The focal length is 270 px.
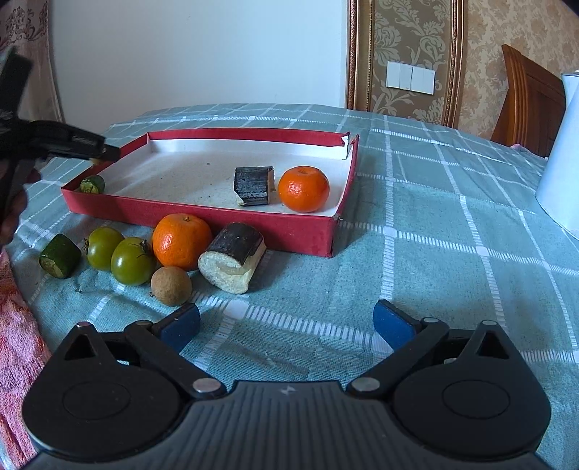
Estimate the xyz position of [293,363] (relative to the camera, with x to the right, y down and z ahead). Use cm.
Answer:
(0.3, 6.3, 13.0)

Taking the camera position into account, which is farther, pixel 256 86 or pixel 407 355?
pixel 256 86

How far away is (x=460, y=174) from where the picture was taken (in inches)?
12.44

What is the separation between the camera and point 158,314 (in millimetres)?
152

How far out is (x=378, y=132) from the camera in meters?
0.437

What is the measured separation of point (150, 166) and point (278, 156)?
179mm

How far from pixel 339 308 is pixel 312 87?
0.853m

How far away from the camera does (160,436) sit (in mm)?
37

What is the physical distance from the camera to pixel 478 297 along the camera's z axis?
15.6cm

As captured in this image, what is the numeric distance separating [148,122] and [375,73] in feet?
2.215

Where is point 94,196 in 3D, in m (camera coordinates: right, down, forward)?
(-0.191, -0.045, 0.218)

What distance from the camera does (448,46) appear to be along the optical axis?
0.593 m

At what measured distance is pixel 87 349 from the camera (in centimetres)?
6.8

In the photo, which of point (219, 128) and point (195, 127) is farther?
point (195, 127)

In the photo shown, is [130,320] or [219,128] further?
[219,128]

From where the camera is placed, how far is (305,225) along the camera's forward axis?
0.179 meters

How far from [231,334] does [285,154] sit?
25.3cm

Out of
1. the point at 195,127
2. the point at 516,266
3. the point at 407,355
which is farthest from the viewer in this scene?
the point at 195,127

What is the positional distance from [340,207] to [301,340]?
9.4cm

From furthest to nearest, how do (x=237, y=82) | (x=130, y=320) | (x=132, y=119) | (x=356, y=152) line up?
(x=237, y=82)
(x=132, y=119)
(x=356, y=152)
(x=130, y=320)

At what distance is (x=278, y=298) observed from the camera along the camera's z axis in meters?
0.165

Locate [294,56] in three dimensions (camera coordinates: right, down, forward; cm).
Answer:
(2.3, -60.6, 73.8)

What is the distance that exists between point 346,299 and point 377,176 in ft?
0.609
